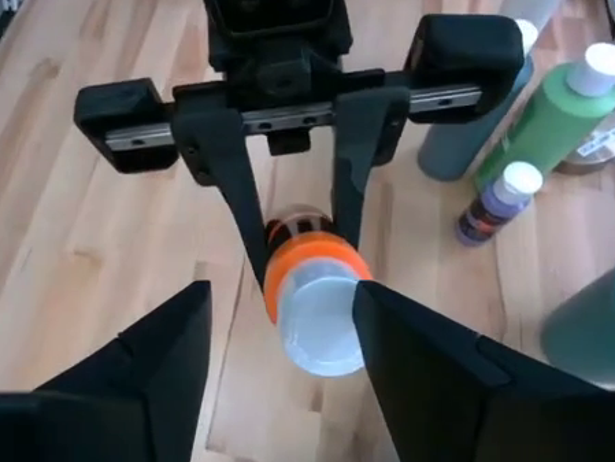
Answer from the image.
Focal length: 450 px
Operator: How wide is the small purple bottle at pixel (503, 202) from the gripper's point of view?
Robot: Something like 3.1cm.
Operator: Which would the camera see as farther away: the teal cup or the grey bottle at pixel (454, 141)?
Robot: My answer is the grey bottle.
